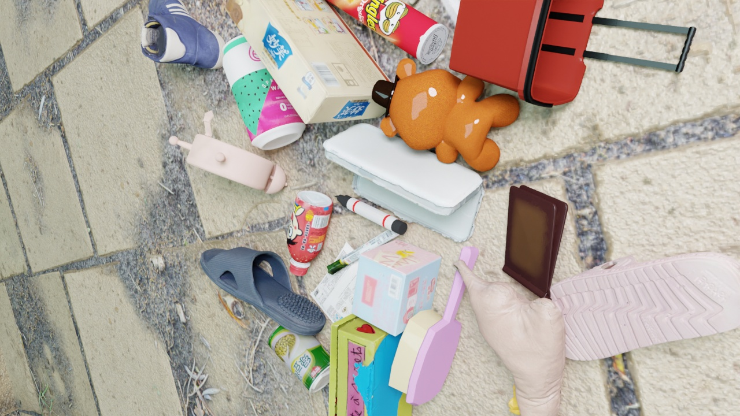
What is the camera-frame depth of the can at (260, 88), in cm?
82.9
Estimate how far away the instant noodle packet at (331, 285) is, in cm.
84.4
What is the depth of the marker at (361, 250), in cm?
78.8
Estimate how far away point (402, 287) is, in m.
0.694
